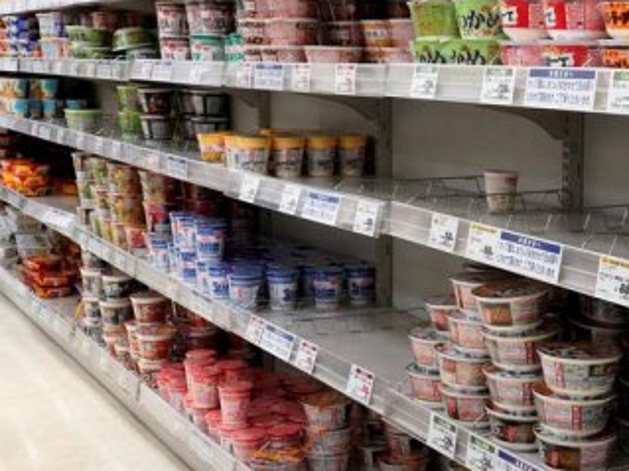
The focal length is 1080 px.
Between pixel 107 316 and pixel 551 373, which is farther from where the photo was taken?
pixel 107 316

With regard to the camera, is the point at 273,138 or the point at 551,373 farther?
the point at 273,138

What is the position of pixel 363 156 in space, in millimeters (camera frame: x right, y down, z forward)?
(150, -237, 3264)

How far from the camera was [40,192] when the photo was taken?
6193mm

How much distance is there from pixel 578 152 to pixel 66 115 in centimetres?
347

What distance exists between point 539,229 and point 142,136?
2687mm

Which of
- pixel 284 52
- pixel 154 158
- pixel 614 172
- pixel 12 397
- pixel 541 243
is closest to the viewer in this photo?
pixel 541 243

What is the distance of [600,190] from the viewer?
2381 millimetres

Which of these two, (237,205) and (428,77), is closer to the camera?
(428,77)

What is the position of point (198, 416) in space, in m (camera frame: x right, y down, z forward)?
(-0.36, 0.57, 3.58)

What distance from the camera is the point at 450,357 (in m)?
2.17

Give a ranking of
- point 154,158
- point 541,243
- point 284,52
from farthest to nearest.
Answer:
point 154,158, point 284,52, point 541,243

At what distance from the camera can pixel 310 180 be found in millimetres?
3127

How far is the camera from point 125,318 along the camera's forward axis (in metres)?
4.52

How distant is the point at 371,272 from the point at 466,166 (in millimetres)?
548

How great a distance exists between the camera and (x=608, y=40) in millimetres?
1725

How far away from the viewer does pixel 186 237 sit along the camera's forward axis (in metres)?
3.64

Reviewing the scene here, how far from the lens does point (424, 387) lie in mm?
2327

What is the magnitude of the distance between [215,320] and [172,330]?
0.82 metres

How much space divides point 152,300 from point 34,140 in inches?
118

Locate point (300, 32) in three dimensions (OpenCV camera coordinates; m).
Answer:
(-0.03, -0.54, 2.90)

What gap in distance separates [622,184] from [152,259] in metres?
2.14

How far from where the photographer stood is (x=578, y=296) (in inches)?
82.5
